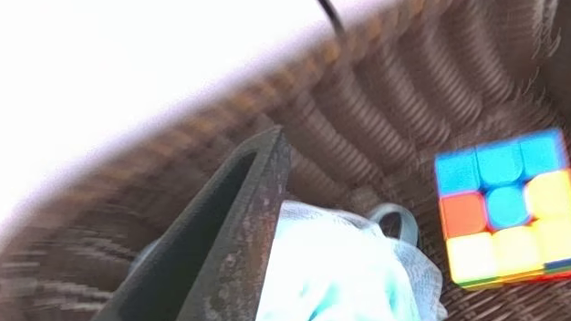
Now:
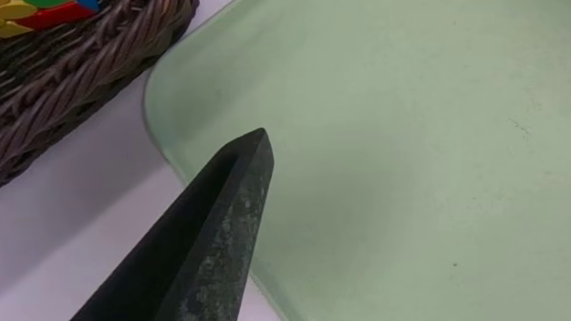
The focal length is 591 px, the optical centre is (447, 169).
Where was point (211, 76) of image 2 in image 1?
out of view
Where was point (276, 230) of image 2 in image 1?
out of view
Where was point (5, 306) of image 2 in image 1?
out of view
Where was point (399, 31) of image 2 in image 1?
out of view
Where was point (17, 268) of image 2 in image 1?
out of view
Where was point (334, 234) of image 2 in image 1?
out of view
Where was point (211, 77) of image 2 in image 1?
out of view
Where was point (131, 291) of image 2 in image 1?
on the gripper
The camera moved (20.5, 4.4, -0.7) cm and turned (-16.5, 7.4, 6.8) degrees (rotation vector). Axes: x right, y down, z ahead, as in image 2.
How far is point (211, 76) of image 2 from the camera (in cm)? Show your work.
Match in image 1: out of view, so can't triangulate
Depth ≈ 32.0 cm
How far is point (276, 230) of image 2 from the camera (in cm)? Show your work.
Match in image 1: out of view, so can't triangulate
Depth ≈ 31.9 cm
